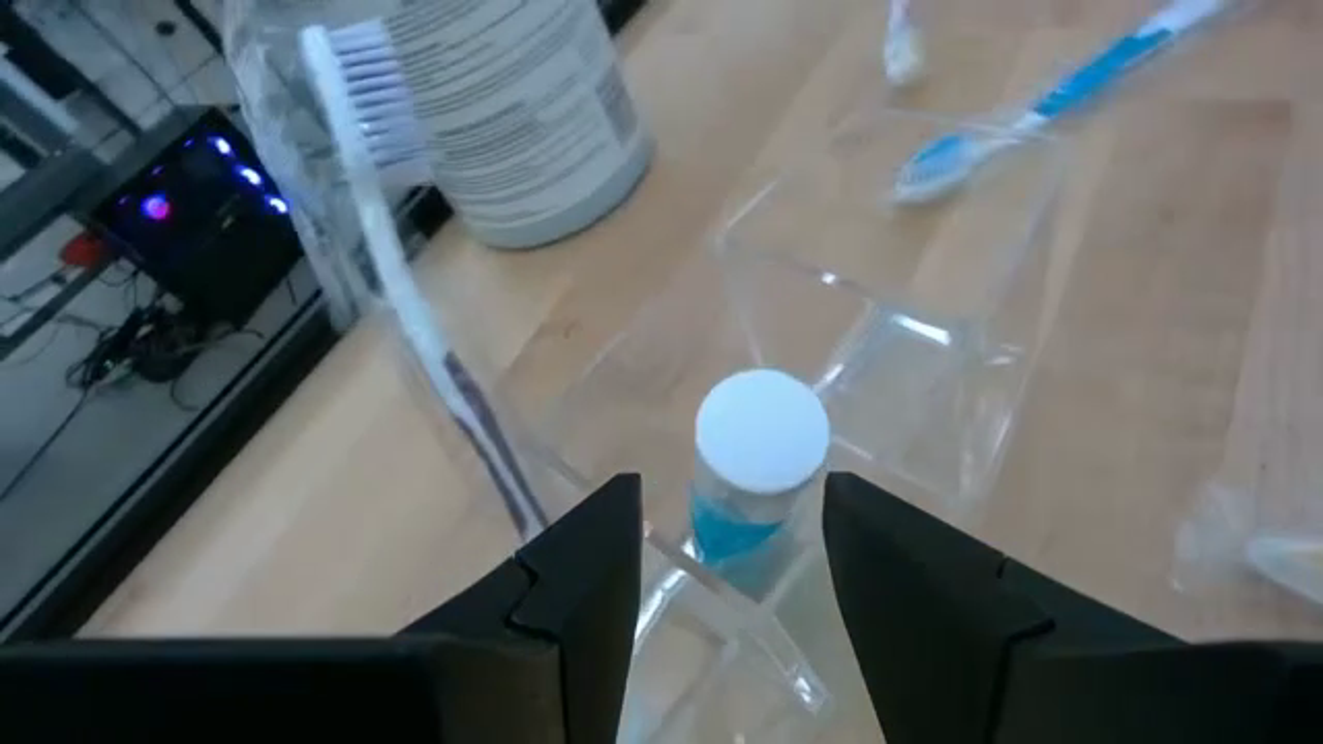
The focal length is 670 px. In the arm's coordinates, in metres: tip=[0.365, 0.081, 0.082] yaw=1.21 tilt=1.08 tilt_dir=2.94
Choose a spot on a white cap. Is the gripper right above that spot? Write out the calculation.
White cap: at (759, 424)
Where the gripper would land: (806, 666)
Gap right in the image ≈ 0.006 m (as if seen from straight overhead; perspective puts the point's pixel left of the landing spot)
Gap up in the image ≈ 0.016 m
Image right, in the arm's axes = (cos(yaw), sin(yaw)) = (cos(1.21), sin(1.21)) = (0.353, 0.936)
Image up, in the arm's axes = (-sin(yaw), cos(yaw)) = (-0.936, 0.353)
Move = gap right × image right + gap up × image up = 0.006 × (0.353, 0.936) + 0.016 × (-0.936, 0.353) = (-0.013, 0.011) m
Target = tip + move = (0.365, 0.081) + (-0.013, 0.011) = (0.352, 0.092) m
Distance to move = √((-0.013)² + 0.011²) = 0.017 m
Lined up (within 0.02 m)? 0.017 < 0.02, so yes
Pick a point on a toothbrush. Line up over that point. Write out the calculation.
Toothbrush: at (943, 164)
Where the gripper would land: (806, 666)
Gap right in the image ≈ 0.081 m
Gap up in the image ≈ 0.184 m
Image right, in the arm's axes = (cos(yaw), sin(yaw)) = (cos(1.21), sin(1.21)) = (0.353, 0.936)
Image up, in the arm's axes = (-sin(yaw), cos(yaw)) = (-0.936, 0.353)
Move = gap right × image right + gap up × image up = 0.081 × (0.353, 0.936) + 0.184 × (-0.936, 0.353) = (-0.144, 0.141) m
Target = tip + move = (0.365, 0.081) + (-0.144, 0.141) = (0.221, 0.222) m
Distance to move = √((-0.144)² + 0.141²) = 0.202 m
Lined up before moving (within 0.02 m)? 0.202 ≥ 0.02, so no
